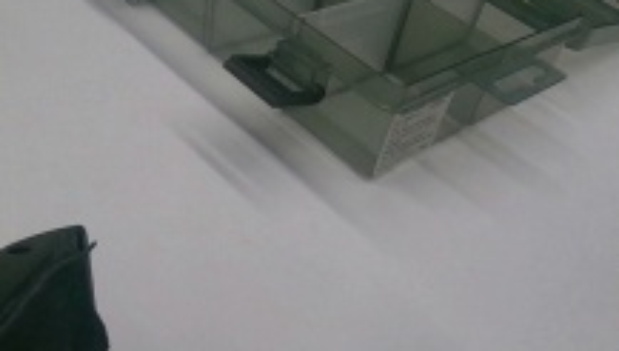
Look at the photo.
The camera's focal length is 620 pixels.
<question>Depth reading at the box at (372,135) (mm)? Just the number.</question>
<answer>215</answer>
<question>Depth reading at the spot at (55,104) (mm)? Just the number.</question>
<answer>226</answer>
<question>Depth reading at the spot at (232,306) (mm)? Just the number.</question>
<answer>175</answer>
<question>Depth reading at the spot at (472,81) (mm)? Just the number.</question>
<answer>223</answer>
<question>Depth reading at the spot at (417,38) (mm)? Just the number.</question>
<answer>263</answer>
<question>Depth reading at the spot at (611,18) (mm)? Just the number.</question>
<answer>376</answer>
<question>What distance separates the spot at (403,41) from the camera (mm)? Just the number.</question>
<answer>269</answer>
